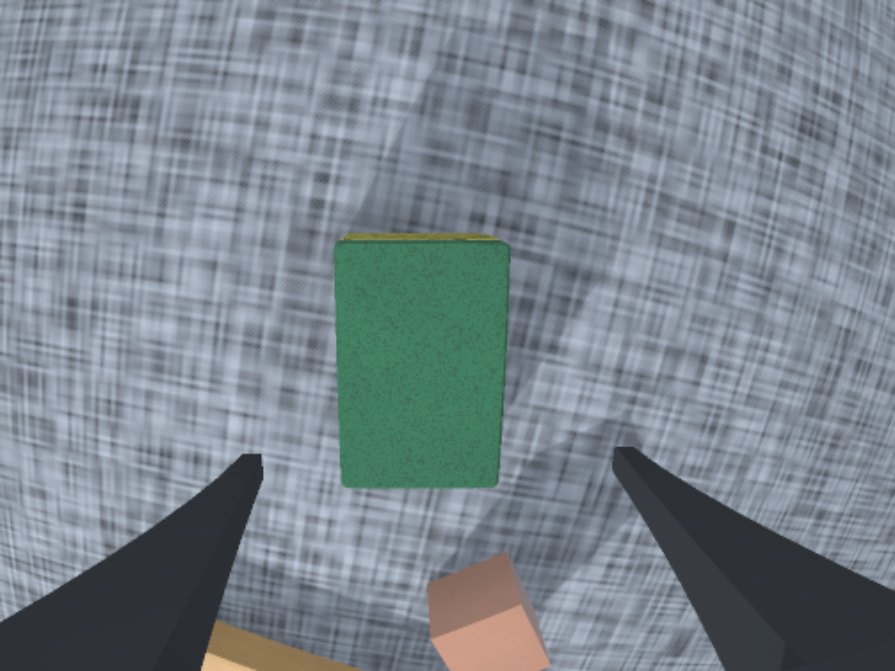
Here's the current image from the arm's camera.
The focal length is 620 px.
From the wrist cam's point of view, where is the cube @ <486, 625> relative to the gripper's aim, horizontally and vertically?
Answer: 0.029 m to the right, 0.116 m down
Determine the lateral and vertical displacement of the end effector required to align it with the point at <403, 27> in the gripper's own frame.
Answer: 0.005 m to the left, 0.114 m up
Along the gripper frame's vertical axis, how far is the point at <171, 93> from where the gripper points?
Answer: 0.093 m up
Is the point at <48, 360> positioned to the left or right of the gripper in this frame?
Answer: left
How far ahead of the fingertips, in the direction they point, is the point at <171, 93>?
Answer: 0.128 m
how far left or right do the fingers have to go to be in line with the point at <171, 93>
Answer: 0.095 m to the left
